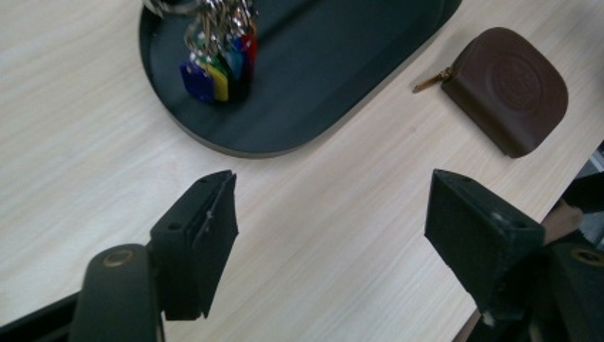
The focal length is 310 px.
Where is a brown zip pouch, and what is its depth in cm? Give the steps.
Pixel: (504, 84)
Opposite edges: (458, 57), (556, 123)
Apparent size = √((556 − 458)² + (123 − 57)²) = 118 px
Actual size ≈ 10.7 cm
Depth = focal length × actual size / apparent size = 310 × 10.7 / 118 = 28.1 cm
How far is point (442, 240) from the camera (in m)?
0.094
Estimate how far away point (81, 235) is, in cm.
19.9
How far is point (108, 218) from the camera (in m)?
0.204
